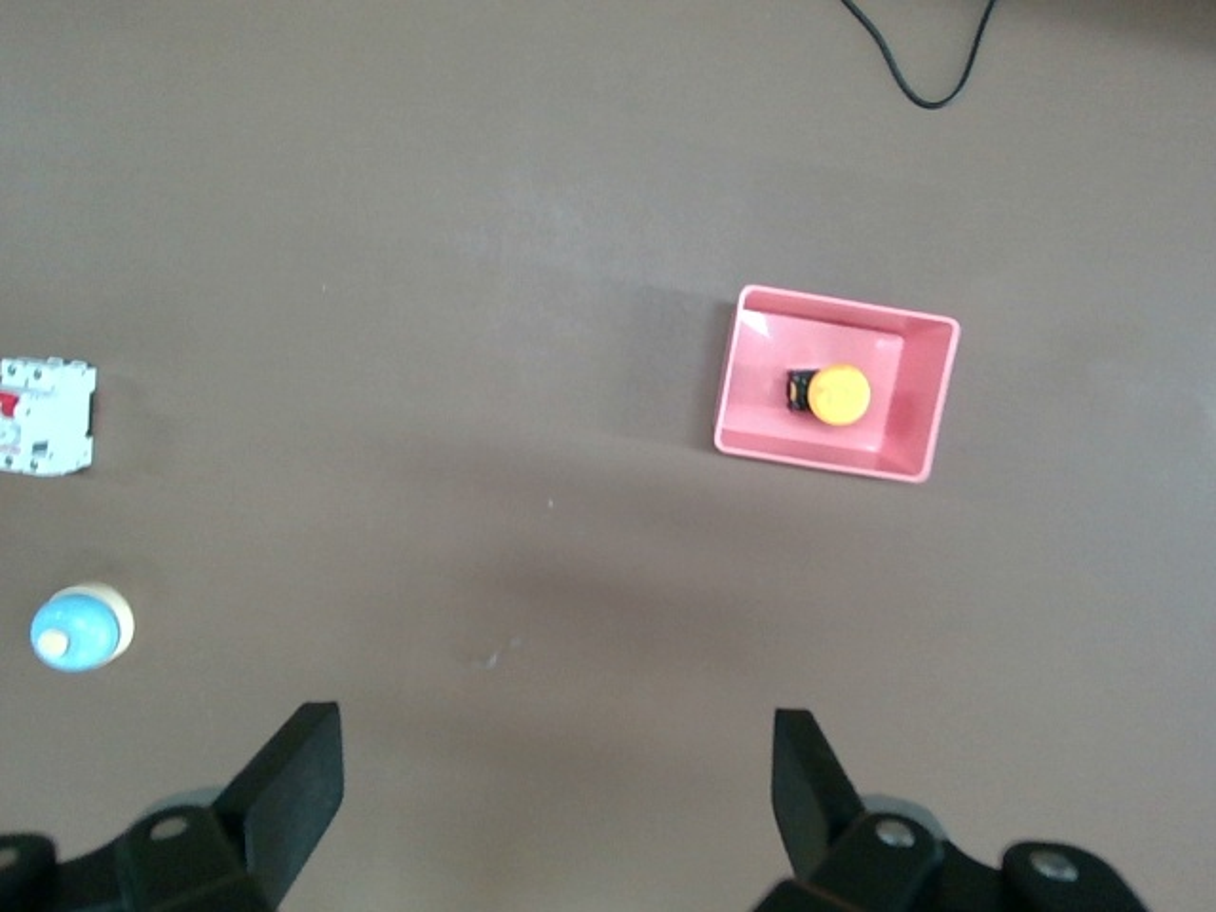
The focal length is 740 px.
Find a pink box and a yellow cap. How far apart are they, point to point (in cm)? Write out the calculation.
Pink box: at (787, 331), depth ≈ 53.6 cm
Yellow cap: at (838, 394), depth ≈ 44.4 cm
Difference in the image plane ≈ 5.5 cm
Depth difference = 53.6 - 44.4 = 9.2 cm
Straight-line distance = √(difference in the image plane² + depth difference²) = √(5.5² + 9.2²) = 10.7 cm
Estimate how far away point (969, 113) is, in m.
0.52
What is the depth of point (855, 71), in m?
0.51
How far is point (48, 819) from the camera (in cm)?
59.8
